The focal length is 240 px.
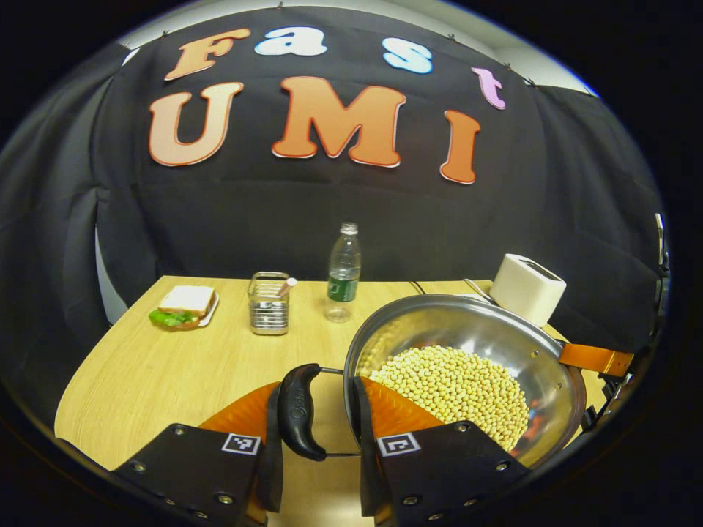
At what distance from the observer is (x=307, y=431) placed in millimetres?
83

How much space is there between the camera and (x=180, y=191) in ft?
1.703

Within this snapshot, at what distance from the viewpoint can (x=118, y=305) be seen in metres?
0.530

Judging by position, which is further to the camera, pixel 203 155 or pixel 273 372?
pixel 203 155

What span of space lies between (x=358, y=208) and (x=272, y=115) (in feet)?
1.310

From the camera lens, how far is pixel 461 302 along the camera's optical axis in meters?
0.261

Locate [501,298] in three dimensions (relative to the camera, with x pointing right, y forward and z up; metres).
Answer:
(0.445, 0.576, -0.110)

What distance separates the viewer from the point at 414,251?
77.5 cm

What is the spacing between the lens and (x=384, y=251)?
29.66 inches

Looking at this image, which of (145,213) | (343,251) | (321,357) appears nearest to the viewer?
(321,357)

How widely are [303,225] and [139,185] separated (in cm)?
56.8

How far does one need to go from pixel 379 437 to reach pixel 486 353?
0.799 feet

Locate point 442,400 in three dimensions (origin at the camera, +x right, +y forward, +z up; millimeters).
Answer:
(93, 176, -146)

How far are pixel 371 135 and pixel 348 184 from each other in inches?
7.21

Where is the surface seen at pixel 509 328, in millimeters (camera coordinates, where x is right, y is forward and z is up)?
(209, 243, -91)

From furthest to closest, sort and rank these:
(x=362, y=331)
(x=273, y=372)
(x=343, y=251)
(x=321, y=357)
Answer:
(x=343, y=251)
(x=321, y=357)
(x=273, y=372)
(x=362, y=331)

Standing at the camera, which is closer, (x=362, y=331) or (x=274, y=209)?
(x=362, y=331)

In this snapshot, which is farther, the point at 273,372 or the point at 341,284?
the point at 341,284

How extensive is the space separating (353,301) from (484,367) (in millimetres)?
311

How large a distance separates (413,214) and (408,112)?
0.373 m

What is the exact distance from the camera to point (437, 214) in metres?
0.730

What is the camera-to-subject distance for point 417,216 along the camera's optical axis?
720mm

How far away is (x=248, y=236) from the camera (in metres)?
0.645
